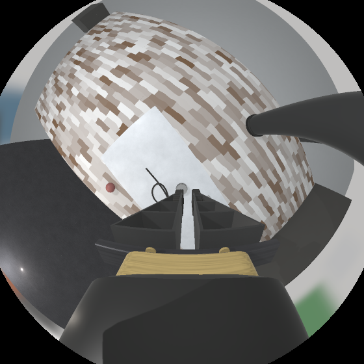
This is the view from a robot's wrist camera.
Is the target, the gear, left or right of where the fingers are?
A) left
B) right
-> A
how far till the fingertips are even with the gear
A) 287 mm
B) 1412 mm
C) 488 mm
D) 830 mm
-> A
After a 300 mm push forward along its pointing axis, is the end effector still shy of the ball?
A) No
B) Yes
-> A
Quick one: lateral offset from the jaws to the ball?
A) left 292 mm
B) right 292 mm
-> A
